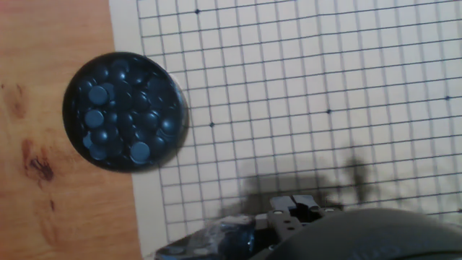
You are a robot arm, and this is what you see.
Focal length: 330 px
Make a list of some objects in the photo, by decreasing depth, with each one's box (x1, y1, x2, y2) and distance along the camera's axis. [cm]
white grid board: [137, 0, 462, 241]; 39.5 cm
round black bowl: [62, 53, 188, 172]; 36.4 cm

